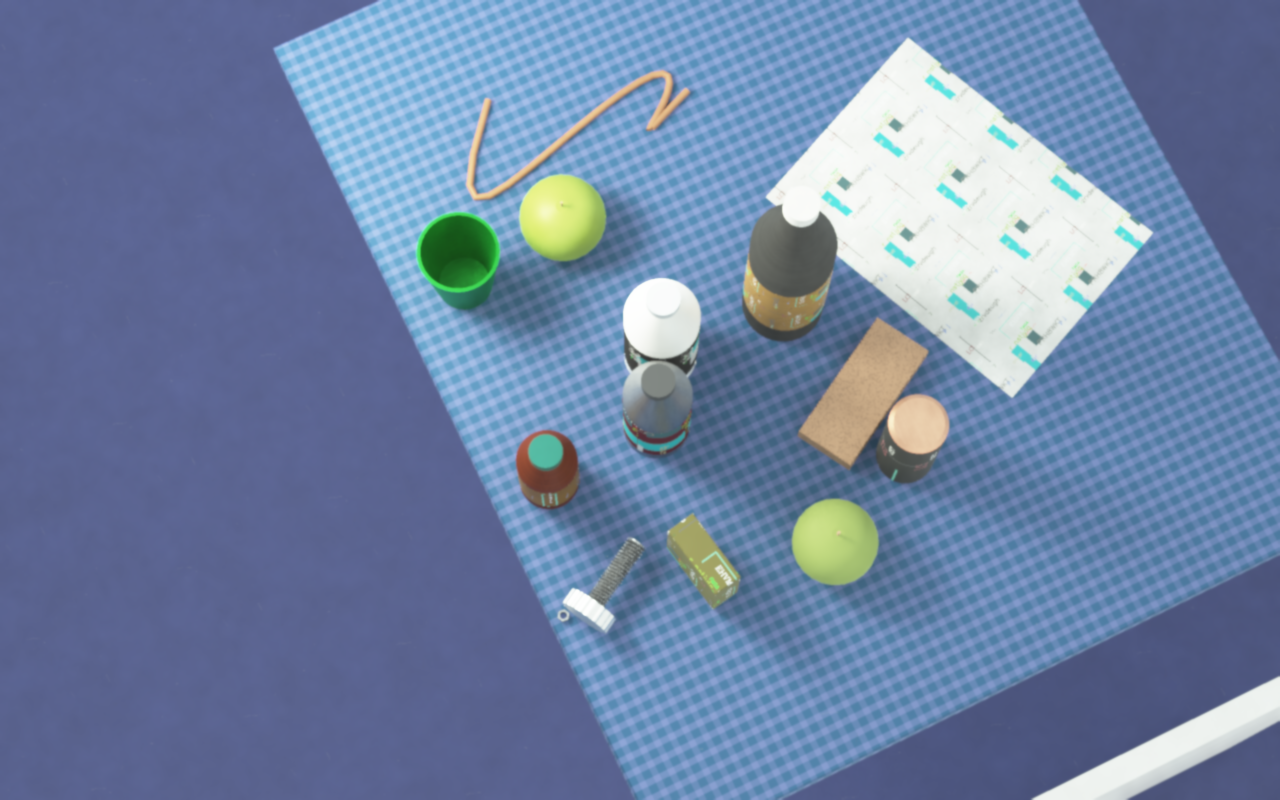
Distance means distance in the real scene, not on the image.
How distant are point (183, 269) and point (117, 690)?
0.544 meters

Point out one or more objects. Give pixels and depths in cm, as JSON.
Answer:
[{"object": "box", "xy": [702, 561], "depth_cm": 243.6}]

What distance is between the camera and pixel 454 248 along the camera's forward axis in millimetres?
2558

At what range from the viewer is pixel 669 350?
242.8 centimetres

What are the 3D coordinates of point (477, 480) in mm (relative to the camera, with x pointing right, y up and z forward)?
(-204, -101, 3481)

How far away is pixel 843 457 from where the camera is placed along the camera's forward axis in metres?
2.520

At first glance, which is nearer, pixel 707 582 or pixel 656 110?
pixel 707 582

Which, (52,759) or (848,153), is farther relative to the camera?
(52,759)

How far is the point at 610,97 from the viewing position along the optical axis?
2619 mm

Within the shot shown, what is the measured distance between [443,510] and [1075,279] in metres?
1.131

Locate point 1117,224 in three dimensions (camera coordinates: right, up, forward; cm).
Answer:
(44.8, 16.5, 259.6)

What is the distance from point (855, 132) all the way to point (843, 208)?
76 mm

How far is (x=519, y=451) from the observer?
245.2 centimetres

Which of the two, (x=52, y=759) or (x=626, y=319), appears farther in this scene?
(x=52, y=759)

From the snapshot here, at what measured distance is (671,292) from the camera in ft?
7.817

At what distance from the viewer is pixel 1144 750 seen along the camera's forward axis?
2.115 m

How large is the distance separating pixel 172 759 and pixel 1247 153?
5.151 ft

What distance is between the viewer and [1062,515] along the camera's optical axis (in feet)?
8.300
